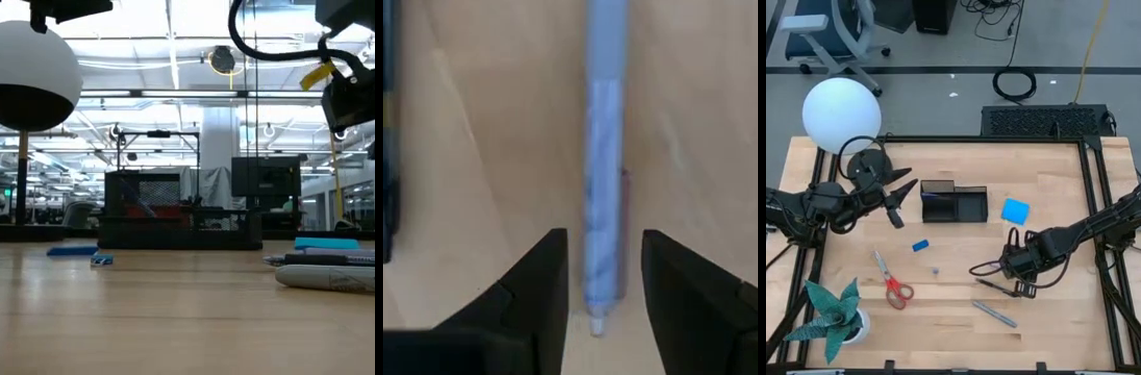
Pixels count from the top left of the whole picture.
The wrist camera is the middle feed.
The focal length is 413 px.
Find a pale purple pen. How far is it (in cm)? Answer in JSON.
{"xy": [602, 198], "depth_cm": 12.6}
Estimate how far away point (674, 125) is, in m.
0.128
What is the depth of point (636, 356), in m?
0.147
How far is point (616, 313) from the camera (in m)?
0.144
